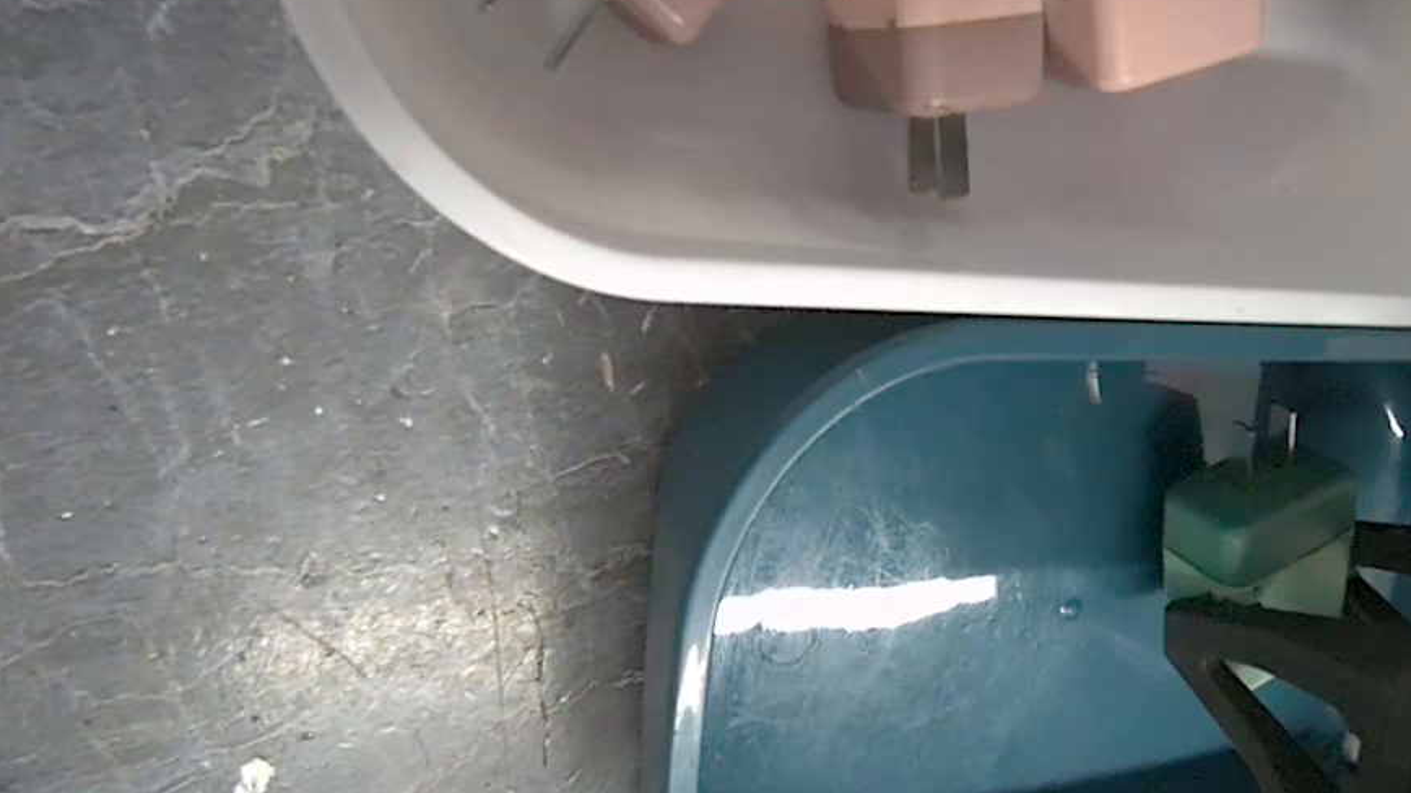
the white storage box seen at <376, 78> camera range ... 13 centimetres
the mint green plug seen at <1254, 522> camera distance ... 25 centimetres
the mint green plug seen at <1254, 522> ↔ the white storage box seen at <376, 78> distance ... 20 centimetres
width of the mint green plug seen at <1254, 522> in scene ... 4 centimetres
